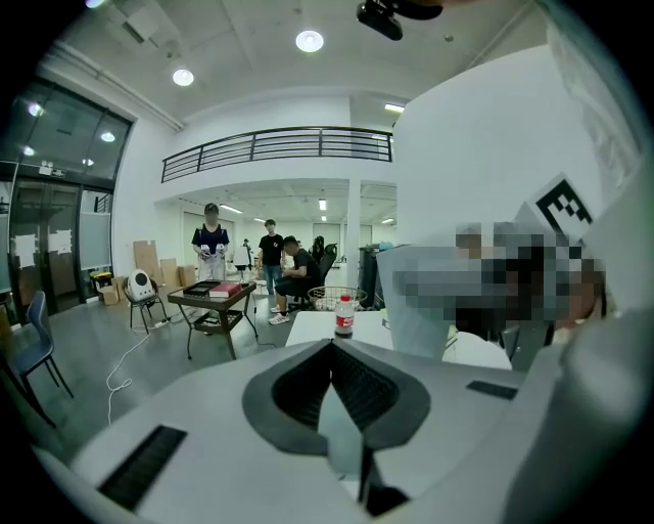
is pixel <280, 297> nearer to camera compared to pixel <195, 200>
Yep
Compute the depth difference, pixel <272, 254> minus pixel <455, 354>. Give it in meters. Just the number.
2.9
Give the depth of pixel <275, 199> relative to the camera. Give it in meters. Just the number.
4.3
Depth reading at pixel <305, 213> in meters? Just the number.
6.1
Pixel <226, 325> is how far from the camera in meters? Just the number.
1.1
